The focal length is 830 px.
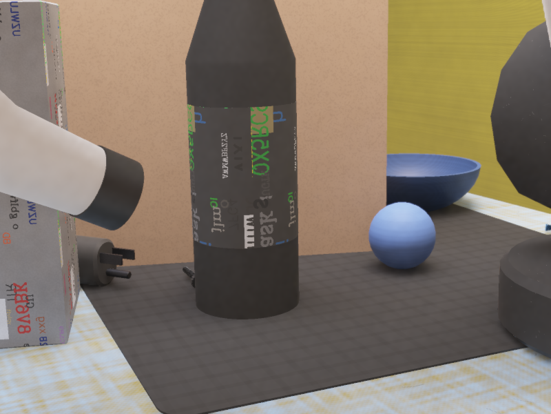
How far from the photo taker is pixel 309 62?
0.542m

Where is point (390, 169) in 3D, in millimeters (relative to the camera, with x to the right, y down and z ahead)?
(105, -34, 755)

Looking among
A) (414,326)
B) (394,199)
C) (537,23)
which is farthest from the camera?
(537,23)

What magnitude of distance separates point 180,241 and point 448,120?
662 millimetres

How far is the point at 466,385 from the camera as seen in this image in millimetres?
367

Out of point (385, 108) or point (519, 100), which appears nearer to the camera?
point (519, 100)

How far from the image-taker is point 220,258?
44.6cm

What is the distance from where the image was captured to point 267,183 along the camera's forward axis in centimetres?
43.7

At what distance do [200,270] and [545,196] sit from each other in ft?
0.617

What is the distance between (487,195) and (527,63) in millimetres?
678

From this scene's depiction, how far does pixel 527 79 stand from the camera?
412mm

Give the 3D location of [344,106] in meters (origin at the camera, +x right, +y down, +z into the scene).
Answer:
(0.046, -0.067, 0.552)

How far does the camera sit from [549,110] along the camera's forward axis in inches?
15.54

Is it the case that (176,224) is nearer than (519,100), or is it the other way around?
(519,100)

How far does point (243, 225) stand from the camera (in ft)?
1.439

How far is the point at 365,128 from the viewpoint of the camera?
0.557 meters

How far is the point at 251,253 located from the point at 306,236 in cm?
13.0
